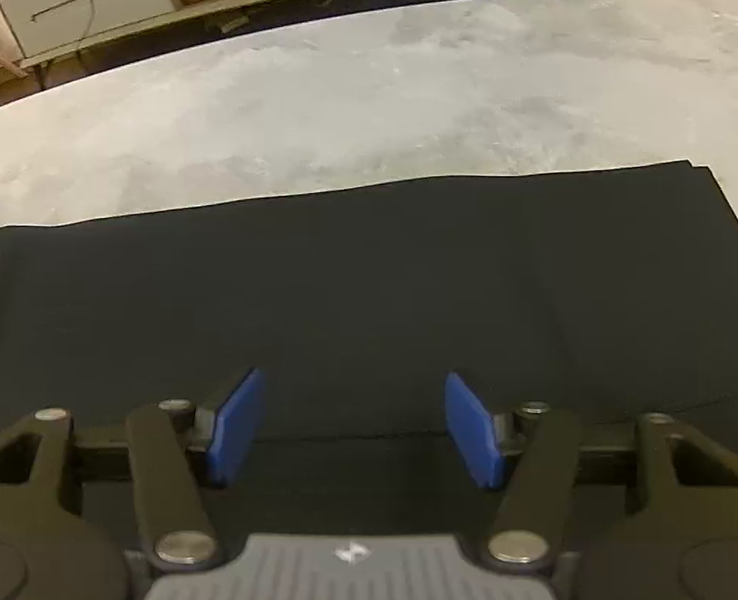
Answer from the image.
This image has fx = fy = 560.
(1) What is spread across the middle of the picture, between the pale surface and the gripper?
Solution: A black cloth-like sheet
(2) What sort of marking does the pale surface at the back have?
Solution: Cloudy, mottled grey patches
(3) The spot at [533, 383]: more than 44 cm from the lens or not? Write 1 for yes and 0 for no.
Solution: 0
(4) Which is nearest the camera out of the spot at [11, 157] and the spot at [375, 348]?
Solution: The spot at [375, 348].
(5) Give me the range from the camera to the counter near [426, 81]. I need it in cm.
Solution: 36.3 cm.
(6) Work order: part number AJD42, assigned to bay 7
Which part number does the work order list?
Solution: AJD42
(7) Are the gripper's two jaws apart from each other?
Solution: Yes, they're open
